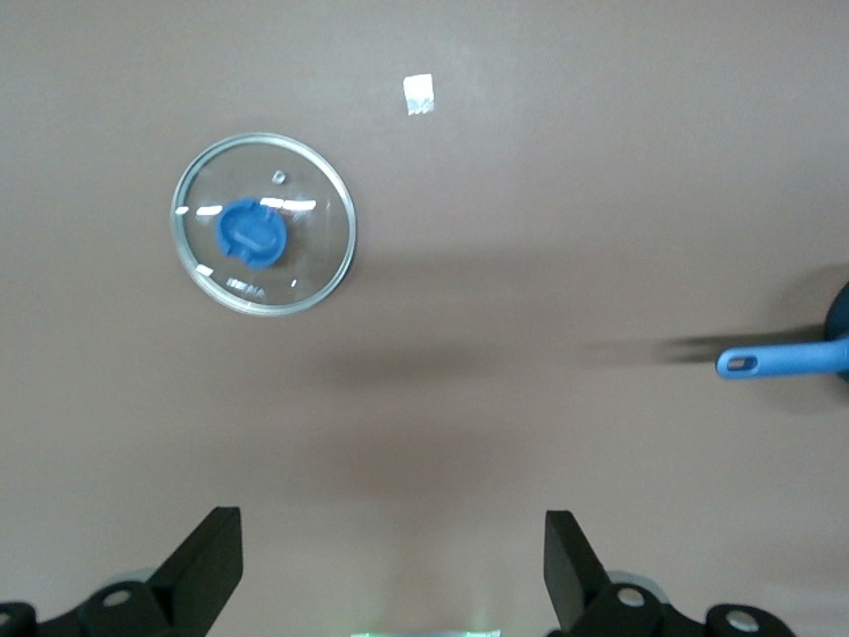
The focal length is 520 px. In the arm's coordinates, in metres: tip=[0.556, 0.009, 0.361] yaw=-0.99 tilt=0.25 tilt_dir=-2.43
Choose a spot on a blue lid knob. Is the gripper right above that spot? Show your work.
Blue lid knob: pixel (248, 228)
Going straight down, the gripper lands at: (404, 266)
Error right in the image ≈ -0.137 m
Error up in the image ≈ 0.046 m
Image right, in the arm's axes = (cos(yaw), sin(yaw)) = (cos(-0.99), sin(-0.99)) = (0.549, -0.836)
Image up, in the arm's axes = (-sin(yaw), cos(yaw)) = (0.836, 0.549)
Move = error right × image right + error up × image up = -0.137 × (0.549, -0.836) + 0.046 × (0.836, 0.549) = (-0.037, 0.140) m
Target = tip + move = (0.556, 0.009) + (-0.037, 0.140) = (0.519, 0.149) m
Distance to move = √((-0.037)² + 0.140²) = 0.145 m
Lined up (within 0.02 m)? 0.145 ≥ 0.02, so no
